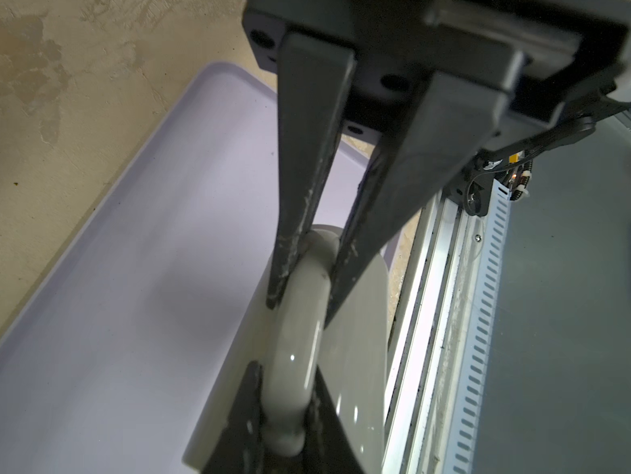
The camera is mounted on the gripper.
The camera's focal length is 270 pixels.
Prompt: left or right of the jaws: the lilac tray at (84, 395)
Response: Confirmed: left.

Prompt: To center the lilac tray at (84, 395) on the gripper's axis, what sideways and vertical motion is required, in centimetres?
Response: Go 15.0 centimetres to the left and 10.6 centimetres down.

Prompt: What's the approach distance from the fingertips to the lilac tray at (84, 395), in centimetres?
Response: 6.2 centimetres from the fingertips.

